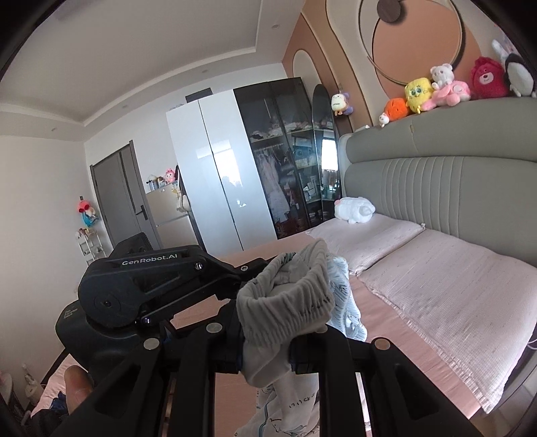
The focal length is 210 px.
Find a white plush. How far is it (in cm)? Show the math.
Location: (354, 210)
Edge pixels: (354, 197), (354, 223)
Size in the image = 223 - 197 = 26 px
Actual size ≈ 14.4 cm
Distance = focal length * actual size / size in the image = 210 * 14.4 / 26 = 116.3 cm
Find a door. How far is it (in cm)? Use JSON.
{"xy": [117, 198], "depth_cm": 224.2}
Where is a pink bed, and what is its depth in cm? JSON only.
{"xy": [386, 316], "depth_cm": 49.9}
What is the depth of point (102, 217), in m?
2.264
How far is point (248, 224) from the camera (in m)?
2.053
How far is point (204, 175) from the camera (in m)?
1.883
